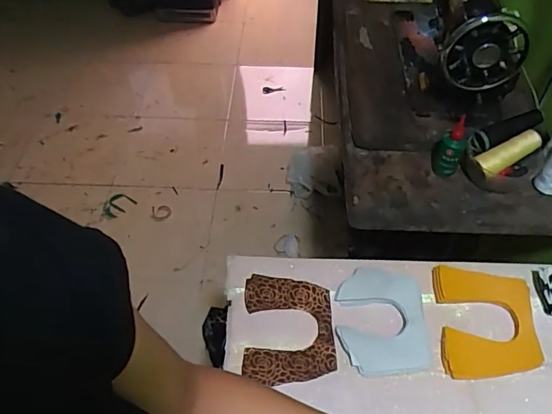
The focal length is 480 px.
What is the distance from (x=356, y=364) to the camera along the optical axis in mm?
633

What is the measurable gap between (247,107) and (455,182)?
62.15 inches

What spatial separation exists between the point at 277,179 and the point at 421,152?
103.4 cm

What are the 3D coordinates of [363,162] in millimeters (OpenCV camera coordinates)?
(162, -82, 893)

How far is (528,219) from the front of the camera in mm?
804

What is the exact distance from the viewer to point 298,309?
2.260 feet

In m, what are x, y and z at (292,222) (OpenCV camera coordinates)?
(0.059, 0.057, 1.762)

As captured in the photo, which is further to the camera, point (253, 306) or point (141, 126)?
point (141, 126)

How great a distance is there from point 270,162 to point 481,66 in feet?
3.90

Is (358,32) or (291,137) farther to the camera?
(291,137)

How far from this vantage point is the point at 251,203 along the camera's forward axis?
184.1cm

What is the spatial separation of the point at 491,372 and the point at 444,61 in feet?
1.67

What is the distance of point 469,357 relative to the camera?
0.64m

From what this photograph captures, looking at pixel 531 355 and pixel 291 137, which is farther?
pixel 291 137

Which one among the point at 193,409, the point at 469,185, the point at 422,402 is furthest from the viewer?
the point at 469,185

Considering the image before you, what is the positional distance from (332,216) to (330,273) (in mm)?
1101

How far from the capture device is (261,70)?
2.41m

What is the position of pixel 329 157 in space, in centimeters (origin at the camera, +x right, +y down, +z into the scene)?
(18.8, -17.6, 169.9)

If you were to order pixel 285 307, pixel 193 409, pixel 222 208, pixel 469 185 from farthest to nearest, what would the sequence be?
pixel 222 208
pixel 469 185
pixel 285 307
pixel 193 409

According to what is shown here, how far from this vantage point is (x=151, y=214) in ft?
5.95

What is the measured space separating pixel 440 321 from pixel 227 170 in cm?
140.9

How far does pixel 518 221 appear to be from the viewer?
80.6 centimetres

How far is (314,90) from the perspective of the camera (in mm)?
2198
